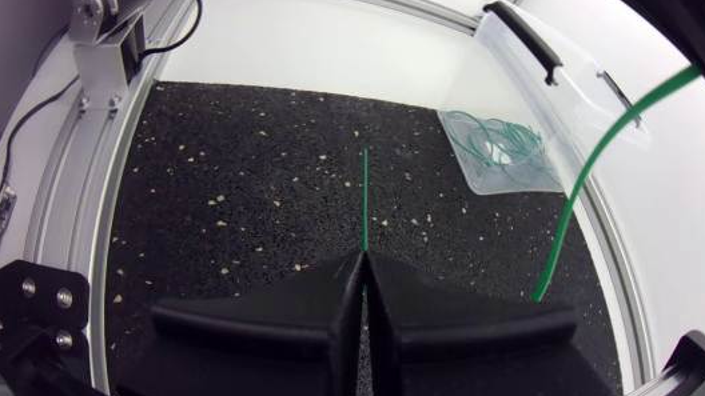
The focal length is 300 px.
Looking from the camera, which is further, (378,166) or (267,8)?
(267,8)

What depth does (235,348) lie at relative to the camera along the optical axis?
0.039 meters

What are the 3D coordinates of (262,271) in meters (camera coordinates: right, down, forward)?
(-0.068, 0.056, 0.219)

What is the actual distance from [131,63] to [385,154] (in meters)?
0.289

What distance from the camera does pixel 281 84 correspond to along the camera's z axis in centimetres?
33.6

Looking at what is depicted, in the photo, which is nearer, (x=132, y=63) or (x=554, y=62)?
(x=554, y=62)

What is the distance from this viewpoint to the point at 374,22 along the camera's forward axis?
510 millimetres

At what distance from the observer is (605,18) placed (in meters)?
0.365

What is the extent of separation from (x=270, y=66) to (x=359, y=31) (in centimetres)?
20.7

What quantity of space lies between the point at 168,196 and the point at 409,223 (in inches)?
8.58

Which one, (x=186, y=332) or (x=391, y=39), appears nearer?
(x=186, y=332)

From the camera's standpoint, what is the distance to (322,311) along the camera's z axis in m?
0.050

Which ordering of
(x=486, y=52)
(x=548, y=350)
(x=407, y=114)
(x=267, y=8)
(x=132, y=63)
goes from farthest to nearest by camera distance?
1. (x=267, y=8)
2. (x=407, y=114)
3. (x=486, y=52)
4. (x=132, y=63)
5. (x=548, y=350)

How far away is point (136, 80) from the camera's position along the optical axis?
23.2 centimetres

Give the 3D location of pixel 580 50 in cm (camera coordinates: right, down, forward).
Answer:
(35.3, -22.5, 33.0)

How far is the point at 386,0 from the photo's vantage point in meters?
0.565

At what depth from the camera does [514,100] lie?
249 mm

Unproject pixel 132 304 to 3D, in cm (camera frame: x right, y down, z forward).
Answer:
(-16.1, 8.1, 16.9)

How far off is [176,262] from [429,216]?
0.764 feet

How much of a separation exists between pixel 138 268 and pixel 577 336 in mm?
470

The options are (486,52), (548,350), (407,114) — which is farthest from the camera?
(407,114)

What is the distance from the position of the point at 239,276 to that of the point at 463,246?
213 millimetres

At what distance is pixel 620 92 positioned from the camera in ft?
1.010
